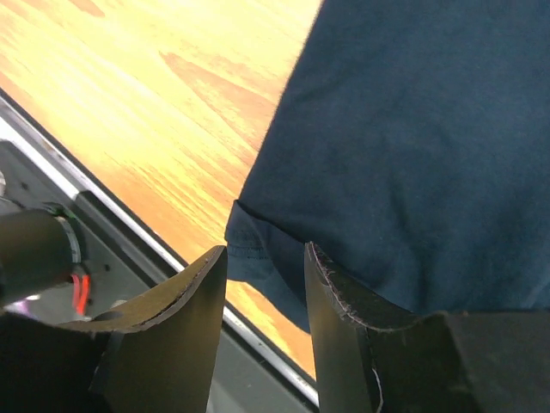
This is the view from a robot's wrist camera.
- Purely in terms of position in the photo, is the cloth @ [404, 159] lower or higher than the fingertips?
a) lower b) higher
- b
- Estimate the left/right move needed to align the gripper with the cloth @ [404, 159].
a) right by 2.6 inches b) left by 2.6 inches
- a
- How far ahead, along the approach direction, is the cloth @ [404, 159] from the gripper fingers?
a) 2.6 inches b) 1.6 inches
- b
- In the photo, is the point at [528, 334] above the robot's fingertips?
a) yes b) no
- b
